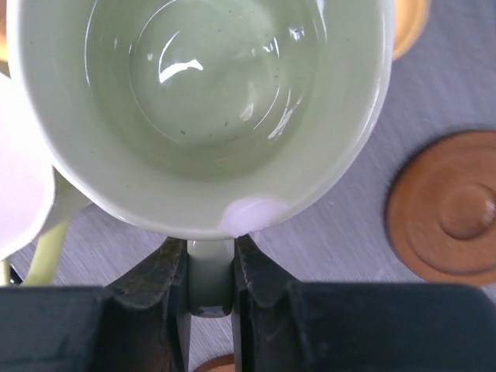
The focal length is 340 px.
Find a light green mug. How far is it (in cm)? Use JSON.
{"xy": [205, 98], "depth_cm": 14.9}
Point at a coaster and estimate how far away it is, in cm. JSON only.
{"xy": [469, 216], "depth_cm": 22.8}
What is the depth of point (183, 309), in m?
0.10
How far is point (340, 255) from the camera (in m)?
0.25
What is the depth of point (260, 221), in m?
0.09
